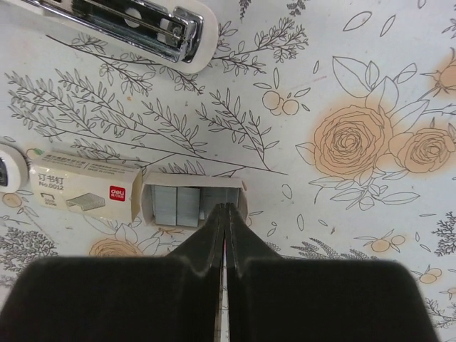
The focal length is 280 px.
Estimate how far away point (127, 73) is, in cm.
13.7
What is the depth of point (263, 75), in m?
0.13
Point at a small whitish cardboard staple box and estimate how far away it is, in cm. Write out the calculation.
Location: (86, 187)
Endpoints: (30, 175), (139, 197)
Span in pixels = √((139 − 30)² + (197 − 175)²) = 111 px
True span ≈ 5.7 cm
Depth = focal length × true span ÷ span in pixels = 280 × 5.7 ÷ 111 = 14.4 cm
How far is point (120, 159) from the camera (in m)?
0.16
